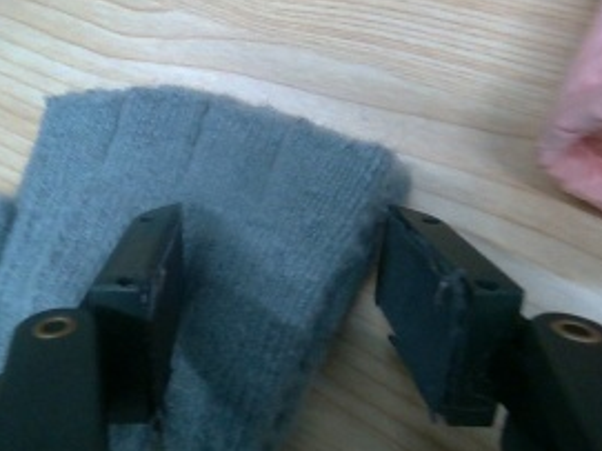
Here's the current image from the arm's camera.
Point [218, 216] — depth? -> About 99 mm.
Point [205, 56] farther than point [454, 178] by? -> Around 21 mm, I think.
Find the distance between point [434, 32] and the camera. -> Its depth is about 134 mm.
